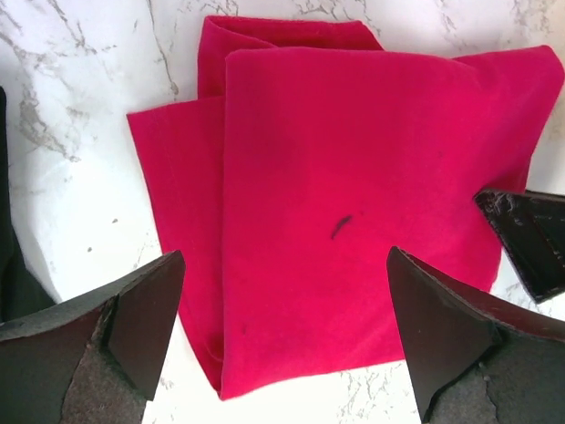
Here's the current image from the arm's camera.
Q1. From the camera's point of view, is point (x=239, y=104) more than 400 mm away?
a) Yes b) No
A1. b

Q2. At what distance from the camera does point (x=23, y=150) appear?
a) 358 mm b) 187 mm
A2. b

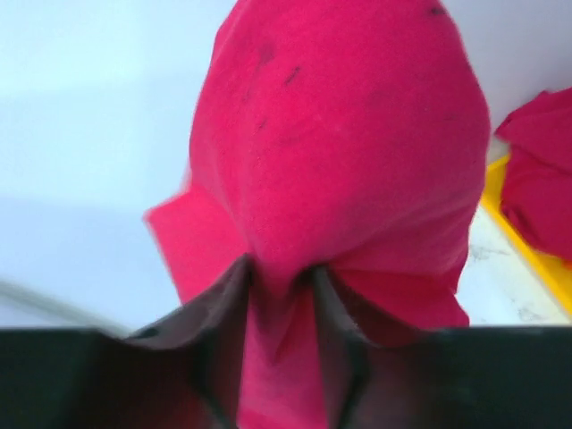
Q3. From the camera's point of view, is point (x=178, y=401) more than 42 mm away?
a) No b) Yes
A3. b

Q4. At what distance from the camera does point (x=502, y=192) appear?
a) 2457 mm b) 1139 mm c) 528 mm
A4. c

